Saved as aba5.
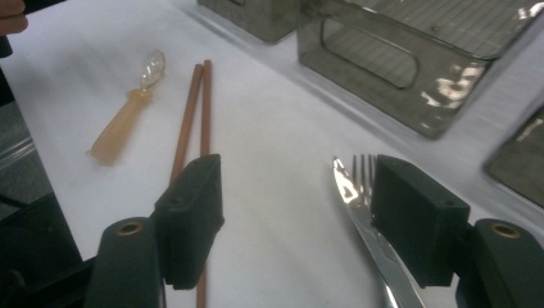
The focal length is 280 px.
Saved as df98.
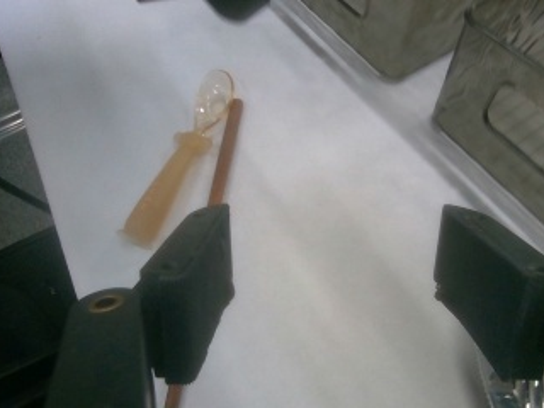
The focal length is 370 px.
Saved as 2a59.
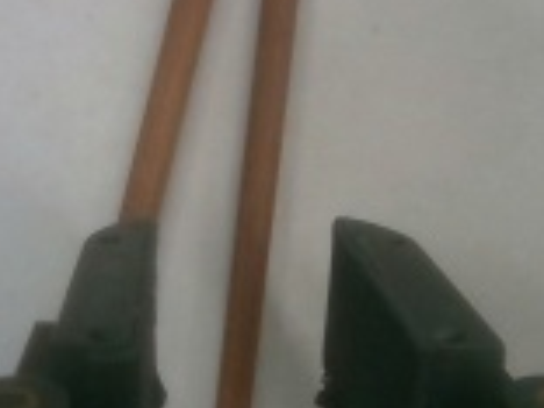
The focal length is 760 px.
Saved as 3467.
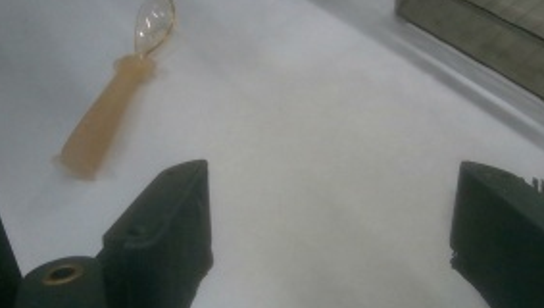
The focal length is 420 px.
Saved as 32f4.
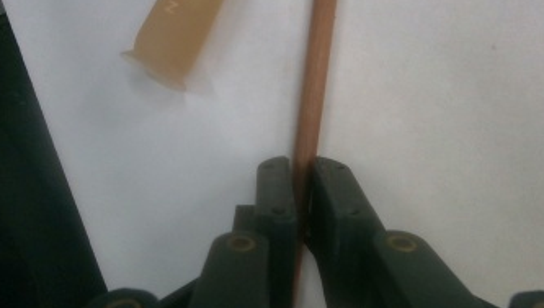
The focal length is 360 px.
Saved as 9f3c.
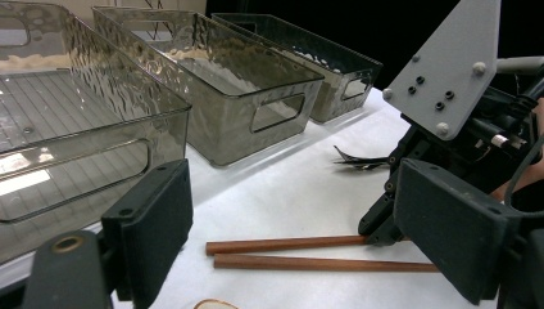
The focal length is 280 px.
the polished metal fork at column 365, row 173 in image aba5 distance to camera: 20.4 cm
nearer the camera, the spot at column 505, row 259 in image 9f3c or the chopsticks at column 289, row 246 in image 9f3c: The spot at column 505, row 259 in image 9f3c
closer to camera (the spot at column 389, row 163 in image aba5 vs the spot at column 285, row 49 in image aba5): The spot at column 389, row 163 in image aba5
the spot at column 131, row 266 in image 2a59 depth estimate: 8.9 cm
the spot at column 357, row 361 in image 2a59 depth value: 9.1 cm
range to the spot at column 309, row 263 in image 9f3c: 20.1 cm
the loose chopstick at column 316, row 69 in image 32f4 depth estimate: 11.4 cm
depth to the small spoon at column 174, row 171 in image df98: 23.1 cm
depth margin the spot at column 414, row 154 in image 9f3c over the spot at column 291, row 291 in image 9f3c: 3.1 cm
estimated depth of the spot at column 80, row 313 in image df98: 6.6 cm
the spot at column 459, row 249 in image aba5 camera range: 6.8 cm
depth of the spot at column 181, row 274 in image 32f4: 11.1 cm
